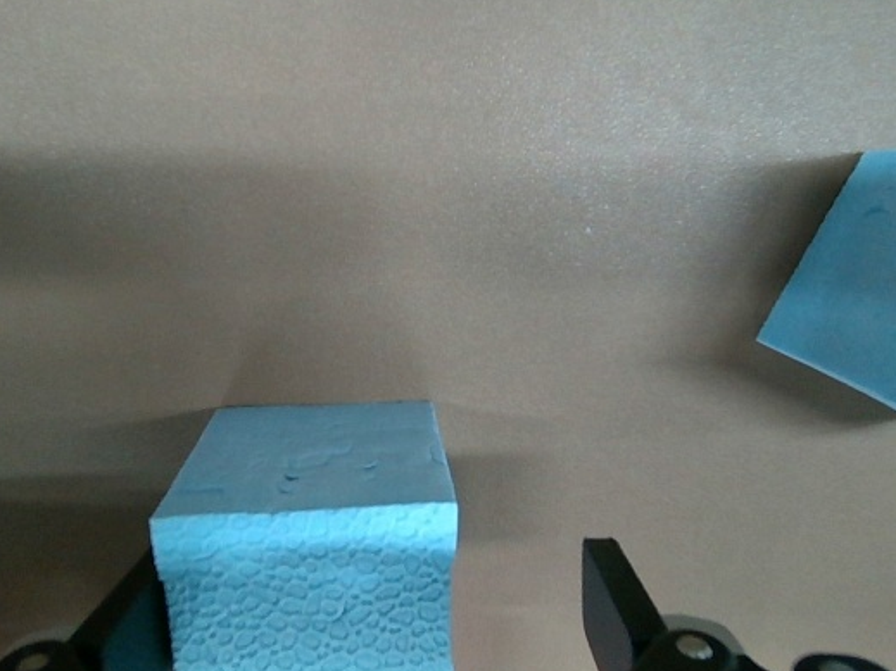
From the wrist cam's viewpoint, getting the tool on the light blue block at <306, 523> means going up.
Compared with the jaws, the light blue block at <306, 523> is off to the left.
From the viewpoint of this photo, the light blue block at <306, 523> is 13 cm away.
